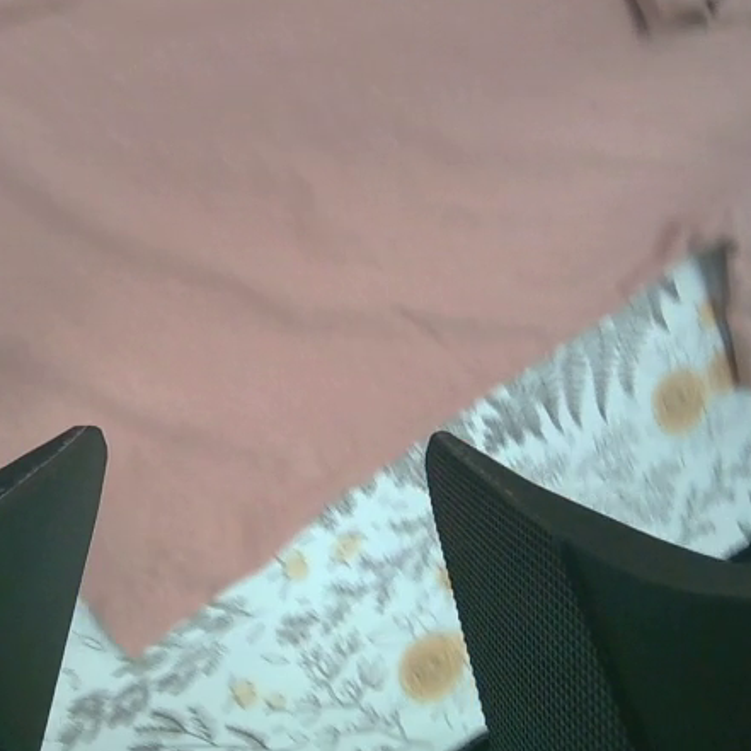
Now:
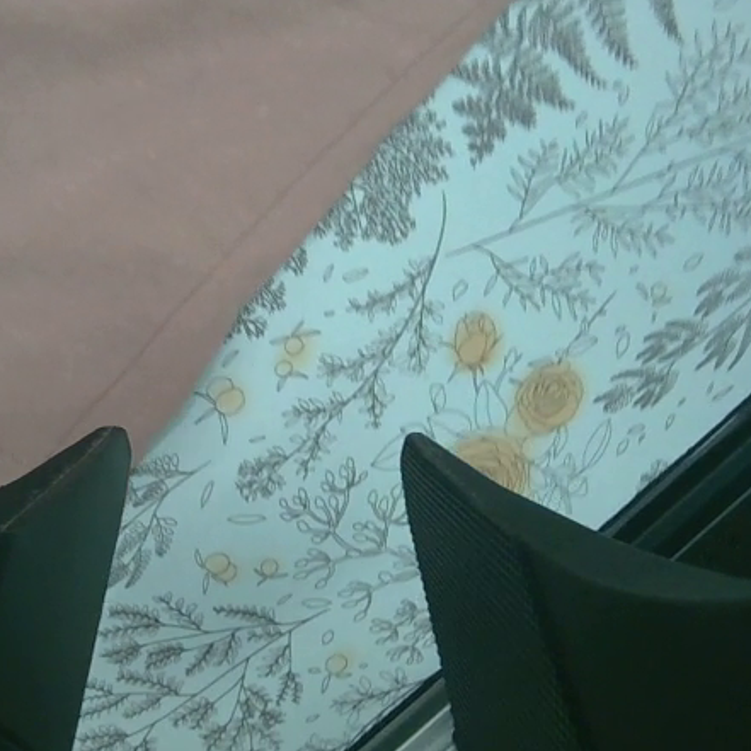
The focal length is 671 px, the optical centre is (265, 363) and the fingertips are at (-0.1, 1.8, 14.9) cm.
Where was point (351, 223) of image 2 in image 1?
[406, 472]
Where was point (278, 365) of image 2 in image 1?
[334, 552]
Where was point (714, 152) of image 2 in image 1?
[610, 489]
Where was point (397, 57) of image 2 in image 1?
[459, 381]
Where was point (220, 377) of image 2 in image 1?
[296, 551]
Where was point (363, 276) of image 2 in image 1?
[403, 507]
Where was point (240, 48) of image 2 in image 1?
[377, 350]
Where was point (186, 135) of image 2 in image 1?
[331, 391]
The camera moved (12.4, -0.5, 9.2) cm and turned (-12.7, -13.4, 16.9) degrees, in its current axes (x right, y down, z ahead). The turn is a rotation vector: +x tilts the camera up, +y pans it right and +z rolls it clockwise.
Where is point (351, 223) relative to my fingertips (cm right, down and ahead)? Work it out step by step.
Same point in image 1: (406, 472)
Lens distortion: small
Corrected for the turn = (406, 472) rotated by (12.7, 13.4, -16.9) degrees = (585, 253)
Parallax in x = 585 − 351 = 234 px
Pixels from centre = 585 − 265 = 320 px
Depth = (focal length × move right − pixels from centre × move ahead) / parallax = (671 × 12.4 − 320 × 9.2) / 234 = (8320.4 − 2944) / 234 = 5376.4 / 234 = 23.0 cm
Right of the camera = (x − centre x) × depth / focal length = (351 − 265) × 23.0 / 671 = 2.9 cm
Down from the camera = (y − centre y) × depth / focal length = (223 − 363) × 23.0 / 671 = -4.8 cm
Offset = (right, down, depth) − fingertips = (2.9, -4.8, 23.0) − (-0.1, 1.8, 14.9) = (3.0, -6.6, 8.1) cm
If I closed now, would that point be between the fingertips? no
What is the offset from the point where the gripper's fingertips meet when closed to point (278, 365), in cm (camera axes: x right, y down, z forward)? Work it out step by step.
Same point in image 1: (334, 552)
Lens distortion: small
Corrected for the turn = (334, 552) rotated by (12.7, 13.4, -16.9) degrees = (525, 354)
Parallax in x = 525 − 278 = 247 px
Pixels from centre = 525 − 265 = 260 px
Depth = (focal length × move right − pixels from centre × move ahead) / parallax = (671 × 12.4 − 260 × 9.2) / 247 = (8320.4 − 2392) / 247 = 5928.4 / 247 = 24.0 cm
Right of the camera = (x − centre x) × depth / focal length = (278 − 265) × 24.0 / 671 = 0.5 cm
Down from the camera = (y − centre y) × depth / focal length = (365 − 363) × 24.0 / 671 = 0.1 cm
Offset = (right, down, depth) − fingertips = (0.5, 0.1, 24.0) − (-0.1, 1.8, 14.9) = (0.6, -1.7, 9.1) cm
If I closed now, would that point be between the fingertips? no
